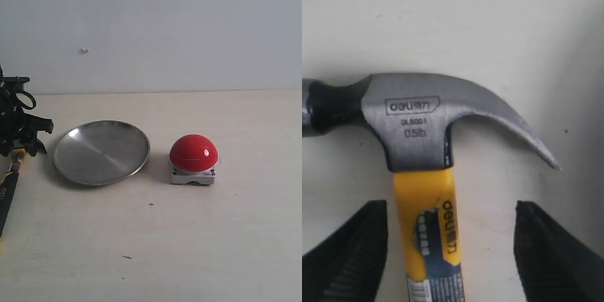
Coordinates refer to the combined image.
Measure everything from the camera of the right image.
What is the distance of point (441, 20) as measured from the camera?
0.447 ft

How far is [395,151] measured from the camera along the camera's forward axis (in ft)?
0.378

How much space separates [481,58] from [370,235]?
0.283ft

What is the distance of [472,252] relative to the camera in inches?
6.12

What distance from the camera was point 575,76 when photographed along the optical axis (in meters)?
0.141

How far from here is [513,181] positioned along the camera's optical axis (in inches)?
5.88

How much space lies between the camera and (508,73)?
0.462 ft

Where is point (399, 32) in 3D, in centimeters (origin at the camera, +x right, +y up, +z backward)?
(-2.3, 5.1, -13.7)

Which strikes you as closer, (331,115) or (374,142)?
(331,115)

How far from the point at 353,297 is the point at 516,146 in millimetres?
91

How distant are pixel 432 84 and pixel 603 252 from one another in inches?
4.46

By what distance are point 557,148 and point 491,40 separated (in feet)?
0.185

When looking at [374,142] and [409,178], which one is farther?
[374,142]

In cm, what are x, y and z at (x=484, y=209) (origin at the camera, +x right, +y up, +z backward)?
(1.5, -2.7, -15.2)

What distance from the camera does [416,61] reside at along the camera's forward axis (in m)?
0.139

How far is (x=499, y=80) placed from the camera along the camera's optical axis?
0.463ft

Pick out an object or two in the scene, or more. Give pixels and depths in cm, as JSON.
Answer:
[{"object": "hammer", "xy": [412, 126], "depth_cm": 11.3}]
